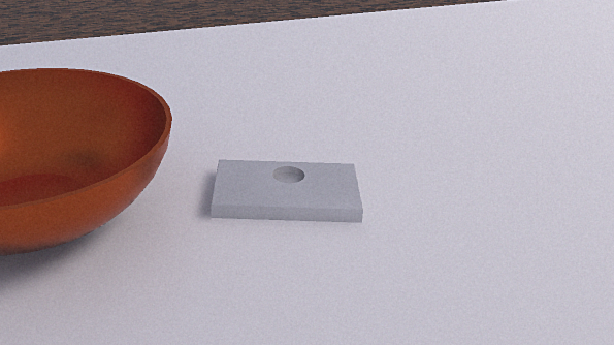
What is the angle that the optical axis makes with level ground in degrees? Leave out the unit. 31
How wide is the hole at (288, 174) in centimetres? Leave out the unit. 1.9
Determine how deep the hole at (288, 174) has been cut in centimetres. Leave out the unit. 0.4
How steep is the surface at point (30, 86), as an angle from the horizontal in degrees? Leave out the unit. 75
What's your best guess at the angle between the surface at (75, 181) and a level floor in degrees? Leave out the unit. 2
